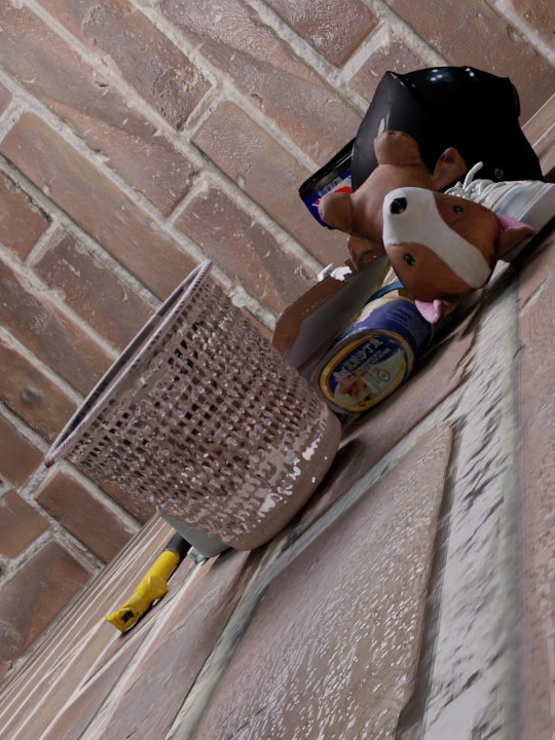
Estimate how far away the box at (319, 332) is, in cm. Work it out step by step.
Opposite edges: (383, 256), (314, 392)
Real span: about 16.5 cm
Span in pixels = sqrt((383 - 314)^2 + (392 - 256)^2) = 153 px
Focal length: about 940 px
Depth = focal length * real span / span in pixels = 940 * 16.5 / 153 = 101.4 cm
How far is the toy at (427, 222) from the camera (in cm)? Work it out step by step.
Opposite edges: (376, 137), (507, 254)
Real span: about 15.9 cm
Span in pixels = sqrt((507 - 376)^2 + (254 - 137)^2) = 176 px
Depth = focal length * real span / span in pixels = 940 * 15.9 / 176 = 84.9 cm
